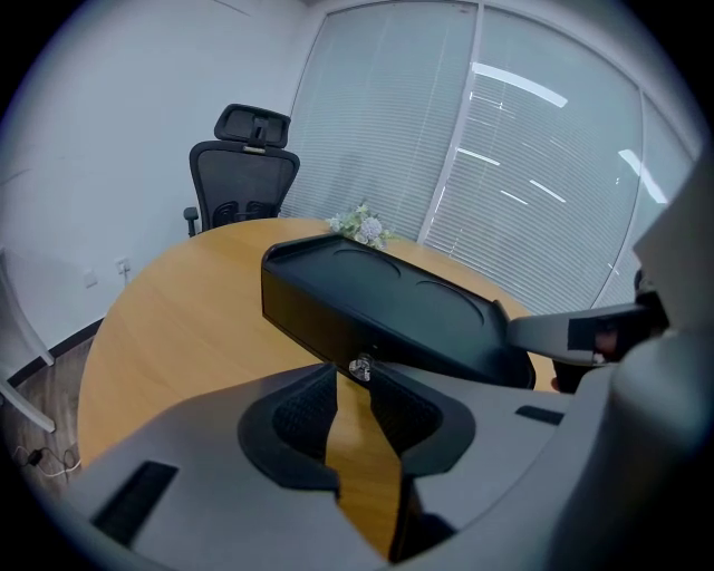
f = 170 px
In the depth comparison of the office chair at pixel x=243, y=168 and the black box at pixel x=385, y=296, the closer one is the black box.
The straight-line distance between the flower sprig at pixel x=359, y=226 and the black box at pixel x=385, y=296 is 0.378 metres.
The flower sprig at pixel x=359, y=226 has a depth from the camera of 0.478 metres.
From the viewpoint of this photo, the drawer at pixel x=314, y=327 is 0.136 metres away.
